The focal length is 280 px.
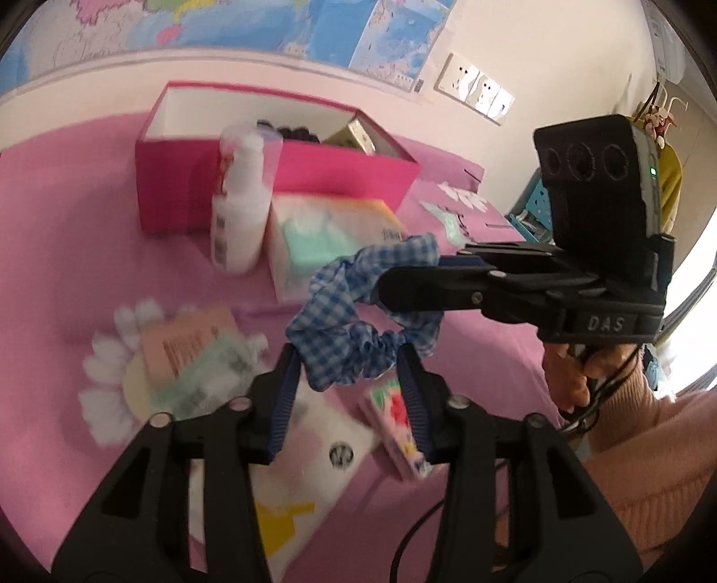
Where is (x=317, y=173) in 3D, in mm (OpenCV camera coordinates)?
(-27, -96, 229)

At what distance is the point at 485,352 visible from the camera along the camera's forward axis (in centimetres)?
25.9

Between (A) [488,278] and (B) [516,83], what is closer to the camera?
(A) [488,278]

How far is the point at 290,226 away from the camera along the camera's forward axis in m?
0.193

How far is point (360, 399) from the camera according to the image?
0.183 m

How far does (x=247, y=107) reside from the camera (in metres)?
0.289

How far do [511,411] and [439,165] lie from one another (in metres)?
0.508

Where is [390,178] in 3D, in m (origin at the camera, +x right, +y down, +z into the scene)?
(0.044, -0.109, 0.274)

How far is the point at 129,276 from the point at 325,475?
207 millimetres

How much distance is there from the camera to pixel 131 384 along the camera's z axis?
0.128 m

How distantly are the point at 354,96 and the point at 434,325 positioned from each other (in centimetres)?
41.7

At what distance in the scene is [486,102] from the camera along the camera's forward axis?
0.456m

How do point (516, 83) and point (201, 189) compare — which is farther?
point (516, 83)

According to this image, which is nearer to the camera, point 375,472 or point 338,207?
point 375,472

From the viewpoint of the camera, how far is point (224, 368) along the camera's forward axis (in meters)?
0.146

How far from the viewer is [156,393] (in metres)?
0.122

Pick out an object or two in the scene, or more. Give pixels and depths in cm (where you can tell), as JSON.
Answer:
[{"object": "blue-and-white checked scrunchie", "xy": [341, 314], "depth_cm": 10.6}, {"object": "pink open box", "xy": [278, 189]}, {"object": "white bottle", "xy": [242, 206], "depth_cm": 17.2}, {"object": "floral tissue packet", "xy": [395, 431], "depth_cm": 15.2}, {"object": "white pack", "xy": [305, 471], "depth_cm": 13.1}, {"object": "pink tablecloth", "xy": [90, 269]}]

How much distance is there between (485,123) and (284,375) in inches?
26.56
